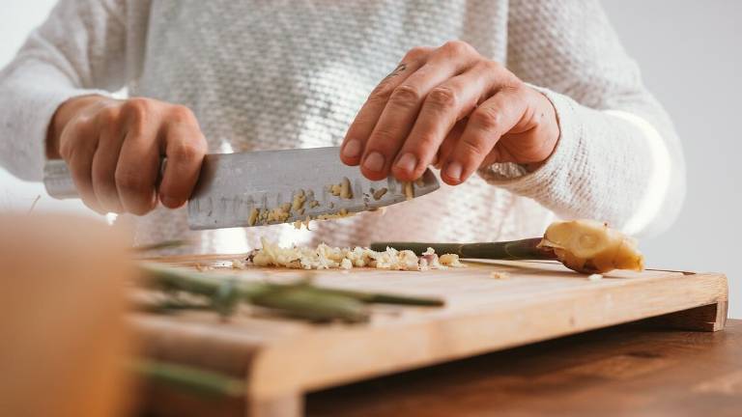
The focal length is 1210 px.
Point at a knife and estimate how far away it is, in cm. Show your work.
Position in the image: (272, 187)
Edge pixels: (46, 187), (438, 187)
Size in pixels = 438 − 46 = 392 px
Real size ≈ 29.0 cm
Depth = focal length × real size / size in pixels = 1210 × 29.0 / 392 = 89.5 cm
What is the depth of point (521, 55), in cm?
128.7
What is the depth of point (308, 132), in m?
1.225
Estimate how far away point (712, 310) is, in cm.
82.5
